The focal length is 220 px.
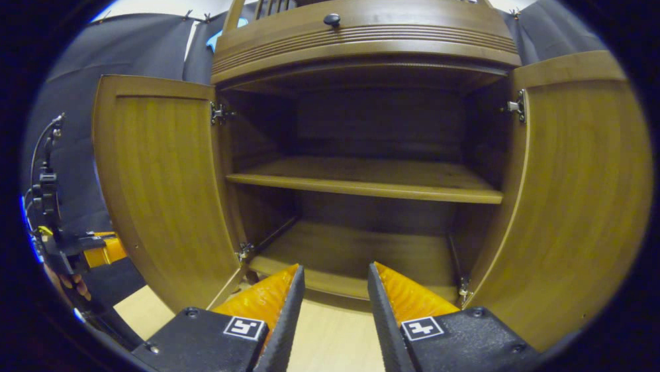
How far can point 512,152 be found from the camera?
0.707 feet

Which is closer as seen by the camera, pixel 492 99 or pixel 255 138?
pixel 492 99

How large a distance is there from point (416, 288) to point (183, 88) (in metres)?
0.429

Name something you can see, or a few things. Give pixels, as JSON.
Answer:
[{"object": "worktop", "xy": [334, 351]}]

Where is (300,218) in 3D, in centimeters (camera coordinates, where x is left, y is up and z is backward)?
(11.2, -13.8, -77.8)

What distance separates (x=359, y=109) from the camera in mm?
544

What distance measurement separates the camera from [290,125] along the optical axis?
603 mm

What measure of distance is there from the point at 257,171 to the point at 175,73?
82.5 centimetres

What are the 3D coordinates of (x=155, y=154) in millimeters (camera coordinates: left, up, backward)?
(274, 54, -244)

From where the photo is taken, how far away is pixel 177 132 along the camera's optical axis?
0.913ft

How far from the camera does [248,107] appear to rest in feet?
1.403

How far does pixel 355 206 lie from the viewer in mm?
692

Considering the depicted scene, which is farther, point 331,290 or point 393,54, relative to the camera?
point 331,290

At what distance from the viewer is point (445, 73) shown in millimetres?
255

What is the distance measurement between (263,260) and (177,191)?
32.7 centimetres

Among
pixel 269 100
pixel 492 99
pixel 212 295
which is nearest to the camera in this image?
pixel 492 99

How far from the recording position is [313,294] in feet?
1.673

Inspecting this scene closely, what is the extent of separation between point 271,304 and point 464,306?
406mm
